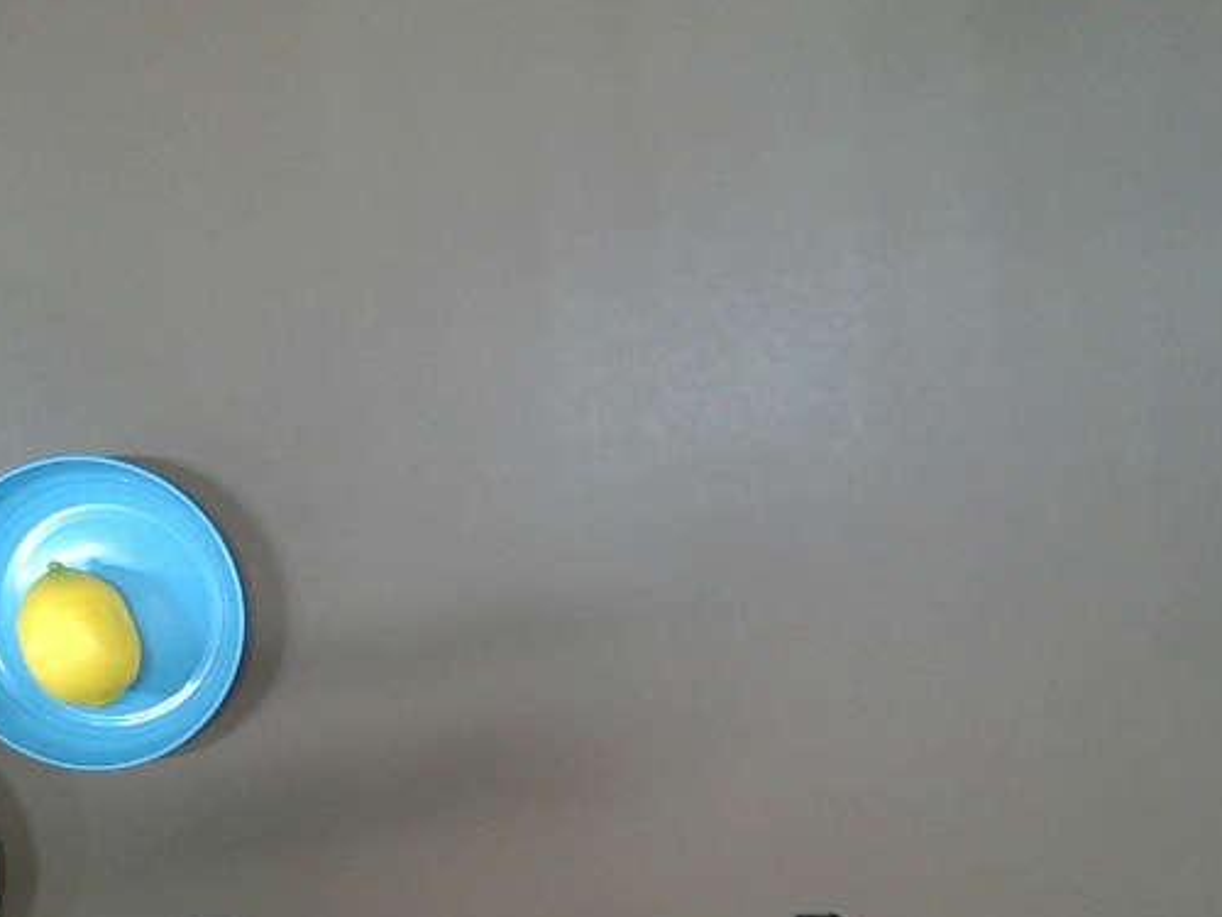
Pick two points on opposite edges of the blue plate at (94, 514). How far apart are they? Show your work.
Actual span ≈ 19.6 cm
Edge pixels: (87, 458), (87, 769)
Span in pixels = 769 − 458 = 311 px
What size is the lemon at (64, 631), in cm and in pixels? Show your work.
Actual span ≈ 7.4 cm
Edge pixels: (19, 609), (137, 668)
Span in pixels = √((137 − 19)² + (668 − 609)²) = 132 px
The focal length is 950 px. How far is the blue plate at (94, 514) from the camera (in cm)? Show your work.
Depth = focal length × actual span ÷ span in pixels = 950 × 19.6 ÷ 311 = 59.9 cm
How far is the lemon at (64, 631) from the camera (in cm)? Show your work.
Depth = focal length × actual span ÷ span in pixels = 950 × 7.4 ÷ 132 = 53.3 cm
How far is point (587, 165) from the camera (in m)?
0.581
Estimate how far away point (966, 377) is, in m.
0.594
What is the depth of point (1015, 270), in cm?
58.6
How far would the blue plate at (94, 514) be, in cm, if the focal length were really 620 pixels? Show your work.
Depth = focal length × actual span ÷ span in pixels = 620 × 19.6 ÷ 311 = 39.1 cm
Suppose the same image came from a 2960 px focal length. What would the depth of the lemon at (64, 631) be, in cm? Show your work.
Depth = focal length × actual span ÷ span in pixels = 2960 × 7.4 ÷ 132 = 165.9 cm
